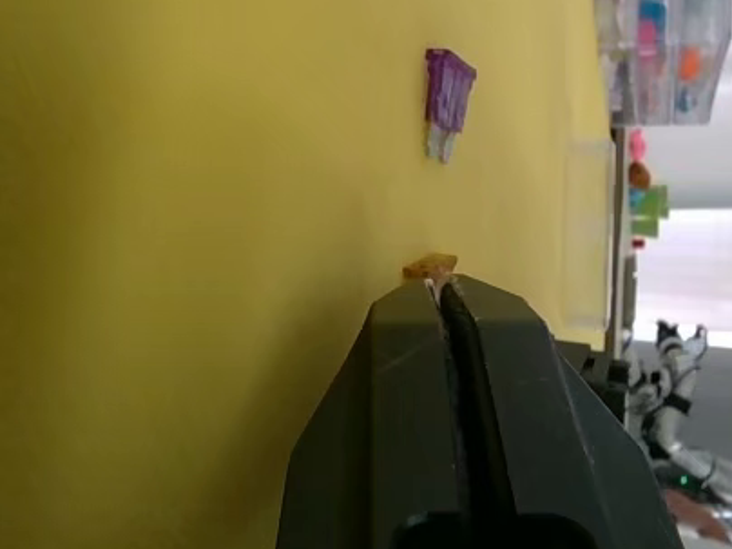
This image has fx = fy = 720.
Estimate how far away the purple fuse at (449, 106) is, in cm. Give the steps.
Actual span ≈ 2.2 cm
Opposite edges: (448, 160), (451, 51)
Span in pixels = √((451 - 448)² + (160 - 51)²) = 109 px
Distance = focal length · actual span / span in pixels = 720 · 2.2 / 109 = 14.5 cm
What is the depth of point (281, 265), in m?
0.087
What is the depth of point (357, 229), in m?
0.109
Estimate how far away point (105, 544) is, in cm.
6.4
